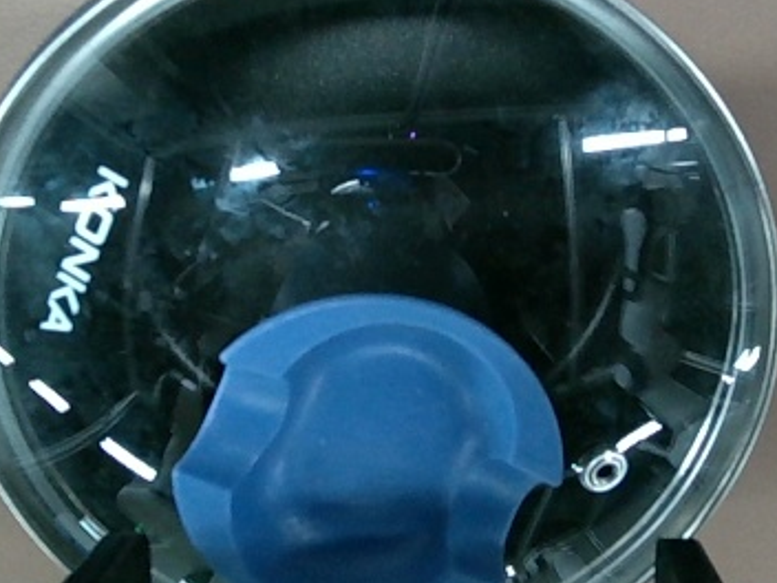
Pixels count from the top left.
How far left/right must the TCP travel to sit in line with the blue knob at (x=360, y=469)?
Left by 0.6 cm.
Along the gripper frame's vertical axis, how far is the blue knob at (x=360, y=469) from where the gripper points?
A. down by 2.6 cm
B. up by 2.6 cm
B
